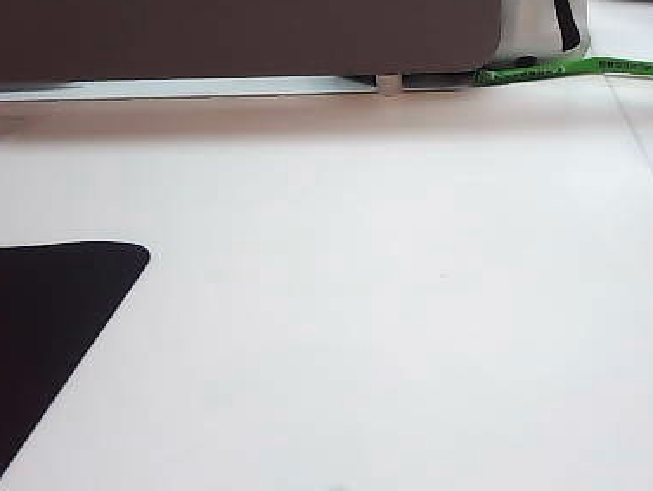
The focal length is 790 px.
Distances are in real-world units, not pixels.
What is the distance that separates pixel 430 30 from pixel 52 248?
1.160 ft

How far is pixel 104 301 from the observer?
0.444 m

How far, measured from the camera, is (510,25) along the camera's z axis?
695mm

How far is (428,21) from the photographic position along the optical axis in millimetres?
659

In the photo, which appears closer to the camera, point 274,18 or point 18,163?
point 18,163

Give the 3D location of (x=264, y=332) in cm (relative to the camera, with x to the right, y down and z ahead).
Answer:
(-3.1, 4.3, 40.7)

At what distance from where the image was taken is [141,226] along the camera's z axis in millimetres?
522

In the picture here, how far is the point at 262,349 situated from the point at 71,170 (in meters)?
0.290

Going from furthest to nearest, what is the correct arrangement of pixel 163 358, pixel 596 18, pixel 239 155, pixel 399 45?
pixel 596 18, pixel 399 45, pixel 239 155, pixel 163 358

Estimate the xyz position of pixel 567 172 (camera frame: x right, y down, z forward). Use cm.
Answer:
(16.7, -5.0, 53.1)

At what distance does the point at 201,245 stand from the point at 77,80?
1.085 ft

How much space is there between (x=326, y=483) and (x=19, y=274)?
25.0 centimetres

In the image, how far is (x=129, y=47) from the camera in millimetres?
718

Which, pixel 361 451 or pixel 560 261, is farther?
pixel 560 261

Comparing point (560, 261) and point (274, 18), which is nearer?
point (560, 261)

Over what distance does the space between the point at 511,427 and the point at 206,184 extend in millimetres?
313

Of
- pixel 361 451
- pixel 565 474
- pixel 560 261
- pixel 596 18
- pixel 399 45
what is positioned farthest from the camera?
pixel 596 18

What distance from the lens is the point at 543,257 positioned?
1.441ft

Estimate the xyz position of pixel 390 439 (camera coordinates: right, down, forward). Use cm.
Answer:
(2.7, 8.0, 33.2)

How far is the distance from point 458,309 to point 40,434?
20.0 cm

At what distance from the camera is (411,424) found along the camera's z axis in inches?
13.32

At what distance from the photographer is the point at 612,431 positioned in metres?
0.320

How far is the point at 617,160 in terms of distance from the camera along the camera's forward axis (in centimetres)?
54.0
